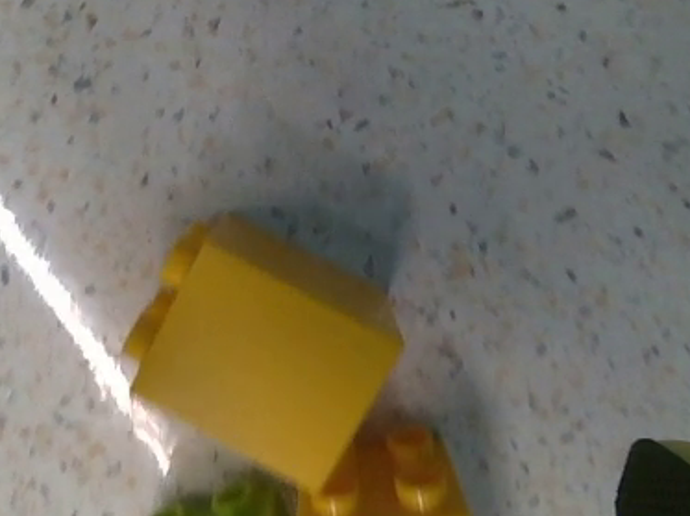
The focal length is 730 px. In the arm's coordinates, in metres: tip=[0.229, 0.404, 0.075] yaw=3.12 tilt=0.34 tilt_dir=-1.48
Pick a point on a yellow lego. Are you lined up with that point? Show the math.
Yellow lego: pixel (263, 359)
Where the gripper would land: (282, 388)
Error right in the image ≈ -0.003 m
Error up in the image ≈ 0.005 m
Image right, in the arm's axes = (cos(yaw), sin(yaw)) = (cos(3.12), sin(3.12)) = (-1.000, 0.022)
Image up, in the arm's axes = (-sin(yaw), cos(yaw)) = (-0.022, -1.000)
Move = error right * image right + error up * image up = -0.003 * (-1.000, 0.022) + 0.005 * (-0.022, -1.000) = (0.003, -0.005) m
Target = tip + move = (0.229, 0.404) + (0.003, -0.005) = (0.232, 0.399) m
Distance to move = sqrt(0.003^2 + (-0.005)^2) = 0.006 m
Lined up (within 0.02 m)? 0.006 < 0.02, so yes
